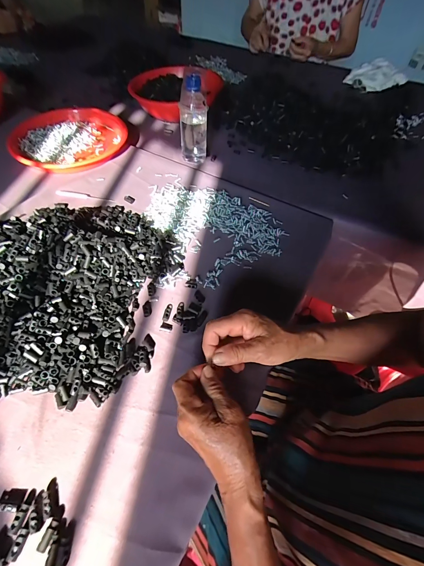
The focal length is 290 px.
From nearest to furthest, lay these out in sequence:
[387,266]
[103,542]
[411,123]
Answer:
1. [103,542]
2. [387,266]
3. [411,123]

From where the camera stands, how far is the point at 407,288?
0.618 meters

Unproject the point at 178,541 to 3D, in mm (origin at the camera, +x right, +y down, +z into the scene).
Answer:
(-32, 252, 282)

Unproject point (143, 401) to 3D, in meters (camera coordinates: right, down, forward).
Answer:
(-0.084, 0.146, 0.355)

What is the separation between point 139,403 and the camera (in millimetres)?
353

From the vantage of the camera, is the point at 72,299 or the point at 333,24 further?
the point at 333,24

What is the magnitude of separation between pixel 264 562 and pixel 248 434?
0.094 metres

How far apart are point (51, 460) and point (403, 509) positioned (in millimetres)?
331

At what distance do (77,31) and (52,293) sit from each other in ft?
4.133

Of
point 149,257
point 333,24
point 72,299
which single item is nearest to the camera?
point 72,299

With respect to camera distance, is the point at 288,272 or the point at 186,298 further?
the point at 288,272

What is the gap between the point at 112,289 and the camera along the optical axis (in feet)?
1.410

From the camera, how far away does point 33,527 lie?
0.910ft

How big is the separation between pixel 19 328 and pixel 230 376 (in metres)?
0.272

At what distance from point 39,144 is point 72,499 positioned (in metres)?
0.686

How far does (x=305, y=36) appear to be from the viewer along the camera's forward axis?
36.19 inches

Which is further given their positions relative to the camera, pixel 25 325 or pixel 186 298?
pixel 186 298

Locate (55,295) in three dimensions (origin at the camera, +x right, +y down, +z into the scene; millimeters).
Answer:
(-219, 18, 405)

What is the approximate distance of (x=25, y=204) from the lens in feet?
1.772

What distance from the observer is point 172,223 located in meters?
0.525

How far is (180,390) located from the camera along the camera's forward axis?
0.967 ft

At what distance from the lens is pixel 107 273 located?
17.30 inches

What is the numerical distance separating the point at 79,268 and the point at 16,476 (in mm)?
257
